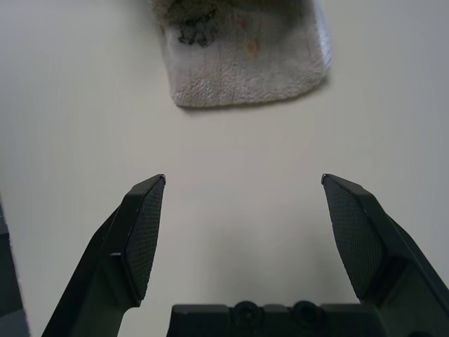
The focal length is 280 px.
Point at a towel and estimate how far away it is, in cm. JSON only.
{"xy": [233, 52], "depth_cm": 26.5}
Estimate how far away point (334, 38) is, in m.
0.268
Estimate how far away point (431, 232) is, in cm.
23.8
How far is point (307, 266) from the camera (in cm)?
24.3
